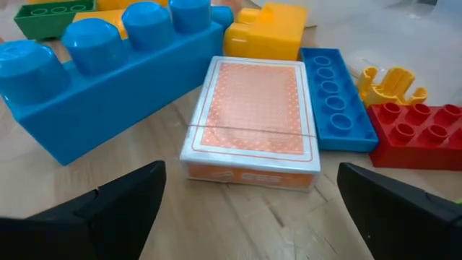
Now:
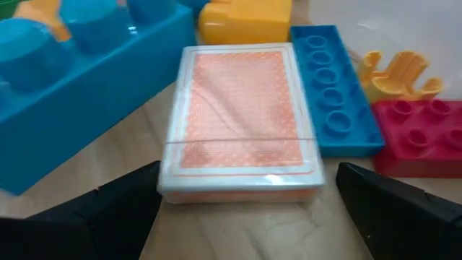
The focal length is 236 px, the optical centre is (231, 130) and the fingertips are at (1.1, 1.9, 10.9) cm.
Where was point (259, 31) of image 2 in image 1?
[275, 48]
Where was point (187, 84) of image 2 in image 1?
[212, 83]
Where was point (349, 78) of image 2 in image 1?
[349, 89]
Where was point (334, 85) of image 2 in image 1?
[337, 94]
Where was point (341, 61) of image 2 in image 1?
[343, 77]
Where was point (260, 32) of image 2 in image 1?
[275, 49]
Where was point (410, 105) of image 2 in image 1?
[398, 106]
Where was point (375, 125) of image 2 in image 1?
[371, 124]
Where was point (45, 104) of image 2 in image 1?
[102, 87]
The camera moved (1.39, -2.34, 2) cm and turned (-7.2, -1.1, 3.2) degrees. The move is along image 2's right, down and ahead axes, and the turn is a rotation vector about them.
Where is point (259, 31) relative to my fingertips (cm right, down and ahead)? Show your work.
In image 1: (275, 48)
Lens distortion: small
Without the rotation = (275, 48) rotated by (7.2, 1.1, -3.2) degrees = (276, 10)
Disparity in y = 10 - 31 = -21 px
Pixels from centre = 10 - 130 = -120 px
Depth = (focal length * move down - pixels from centre * move ahead) / disparity = (236 * (-2.34) - (-120) * 2) / (-21) = (-552.24 - (-240)) / (-21) = -312.24 / (-21) = 14.9 cm
Right of the camera = (x - centre x) * depth / focal length = (259 - 231) * 14.9 / 236 = 1.8 cm
Down from the camera = (y - centre y) * depth / focal length = (31 - 130) * 14.9 / 236 = -6.3 cm
From the fingertips = (right, down, depth) - fingertips = (1.8, -6.3, 14.9) - (1.1, 1.9, 10.9) = (0.7, -8.2, 4.0) cm
Would the fingertips close on that exact spot? no
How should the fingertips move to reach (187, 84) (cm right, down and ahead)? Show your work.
In image 1: (212, 83)
Lens distortion: small
Without the rotation = (212, 83) rotated by (7.2, 1.1, -3.2) degrees = (212, 52)
Disparity in y = 52 - 84 = -32 px
Pixels from centre = 52 - 130 = -78 px
Depth = (focal length * move down - pixels from centre * move ahead) / disparity = (236 * (-2.34) - (-78) * 2) / (-32) = (-552.24 - (-156)) / (-32) = -396.24 / (-32) = 12.4 cm
Right of the camera = (x - centre x) * depth / focal length = (187 - 231) * 12.4 / 236 = -2.3 cm
Down from the camera = (y - centre y) * depth / focal length = (84 - 130) * 12.4 / 236 = -2.4 cm
From the fingertips = (right, down, depth) - fingertips = (-2.3, -2.4, 12.4) - (1.1, 1.9, 10.9) = (-3.4, -4.3, 1.5) cm
Would the fingertips close on that exact spot? no
